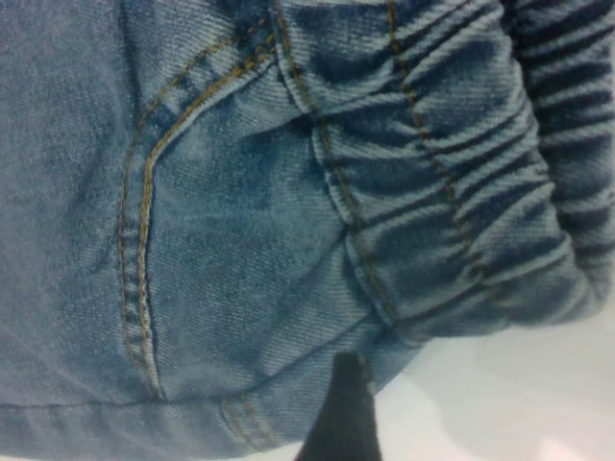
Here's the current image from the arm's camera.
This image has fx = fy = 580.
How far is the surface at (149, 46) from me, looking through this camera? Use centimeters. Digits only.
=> 14
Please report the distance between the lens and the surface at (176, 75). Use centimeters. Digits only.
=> 14
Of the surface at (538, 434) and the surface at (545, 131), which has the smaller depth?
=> surface at (545, 131)
